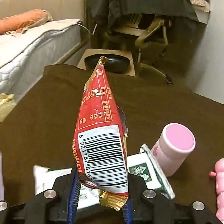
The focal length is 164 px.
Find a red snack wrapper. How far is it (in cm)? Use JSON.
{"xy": [102, 135], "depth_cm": 8.2}
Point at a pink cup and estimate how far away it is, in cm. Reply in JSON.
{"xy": [174, 151], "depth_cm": 18.4}
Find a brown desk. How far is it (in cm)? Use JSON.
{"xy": [51, 114], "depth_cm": 29.7}
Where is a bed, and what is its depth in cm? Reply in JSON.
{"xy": [36, 50], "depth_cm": 63.0}
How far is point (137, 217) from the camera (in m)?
0.066
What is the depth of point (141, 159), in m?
0.205
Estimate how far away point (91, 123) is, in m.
0.086
